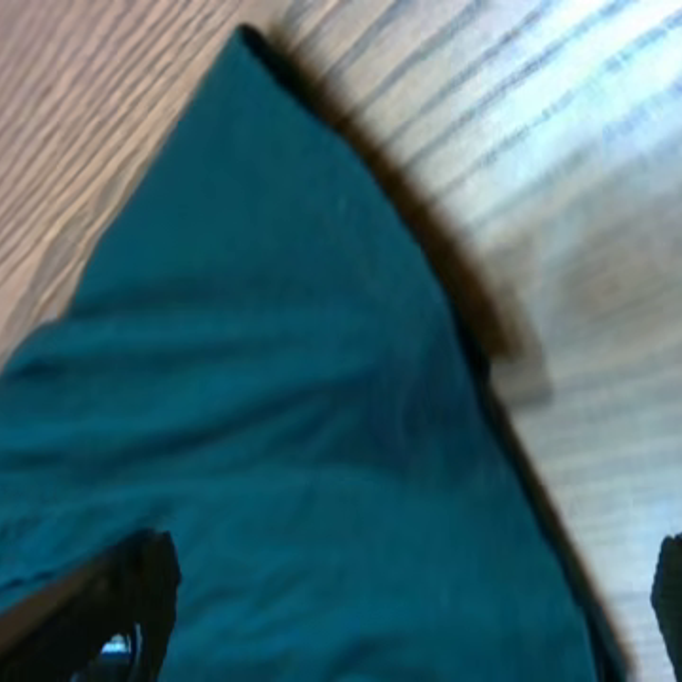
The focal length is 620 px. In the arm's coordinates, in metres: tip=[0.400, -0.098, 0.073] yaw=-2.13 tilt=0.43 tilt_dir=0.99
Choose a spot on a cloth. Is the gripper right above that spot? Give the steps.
Cloth: at (237, 410)
Going straight down, the gripper lands at: (546, 358)
Offset right in the picture ≈ -0.101 m
Offset up in the picture ≈ -0.038 m
Picture right, in the arm's axes = (cos(yaw), sin(yaw)) = (cos(-2.13), sin(-2.13)) = (-0.531, -0.848)
Picture up, in the arm's axes = (-sin(yaw), cos(yaw)) = (0.848, -0.531)
Move = offset right · picture right + offset up · picture up = -0.101 · (-0.531, -0.848) + (-0.038) · (0.848, -0.531) = (0.021, 0.106) m
Target = tip + move = (0.400, -0.098) + (0.021, 0.106) = (0.421, 0.008) m
Distance to move = √(0.021² + 0.106²) = 0.108 m
Lined up (within 0.02 m)? 0.108 ≥ 0.02, so no
